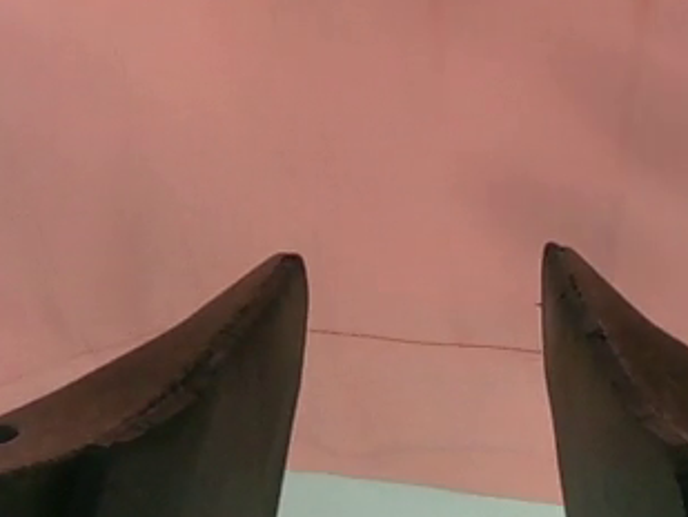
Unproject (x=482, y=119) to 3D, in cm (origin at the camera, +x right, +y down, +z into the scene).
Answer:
(3.5, -3.5, 21.9)

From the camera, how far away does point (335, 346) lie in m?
0.272

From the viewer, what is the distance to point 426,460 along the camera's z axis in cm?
28.6

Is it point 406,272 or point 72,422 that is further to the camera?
point 406,272

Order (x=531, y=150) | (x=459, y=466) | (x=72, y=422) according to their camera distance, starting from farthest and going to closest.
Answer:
1. (x=459, y=466)
2. (x=531, y=150)
3. (x=72, y=422)

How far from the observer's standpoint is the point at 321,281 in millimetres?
260

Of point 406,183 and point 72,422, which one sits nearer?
point 72,422

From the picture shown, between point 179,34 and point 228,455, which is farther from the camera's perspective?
point 179,34

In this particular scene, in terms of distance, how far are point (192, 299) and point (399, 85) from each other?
0.099 meters

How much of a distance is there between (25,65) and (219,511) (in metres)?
0.179

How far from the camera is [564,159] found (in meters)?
0.220

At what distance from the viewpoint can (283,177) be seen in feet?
0.799

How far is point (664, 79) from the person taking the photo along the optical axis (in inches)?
7.94

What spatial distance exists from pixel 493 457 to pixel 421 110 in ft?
0.386

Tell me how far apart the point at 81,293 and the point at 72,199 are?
0.034m

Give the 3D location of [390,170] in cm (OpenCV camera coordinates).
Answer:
(1.3, -2.4, 23.4)

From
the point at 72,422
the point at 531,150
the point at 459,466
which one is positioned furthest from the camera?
the point at 459,466

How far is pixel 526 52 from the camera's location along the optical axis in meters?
0.206

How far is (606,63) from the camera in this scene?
203 millimetres

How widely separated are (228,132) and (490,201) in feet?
0.239

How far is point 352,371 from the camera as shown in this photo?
0.903ft

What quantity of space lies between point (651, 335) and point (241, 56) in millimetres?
152

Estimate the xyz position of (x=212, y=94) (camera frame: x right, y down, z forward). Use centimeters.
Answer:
(-3.4, -4.3, 23.5)
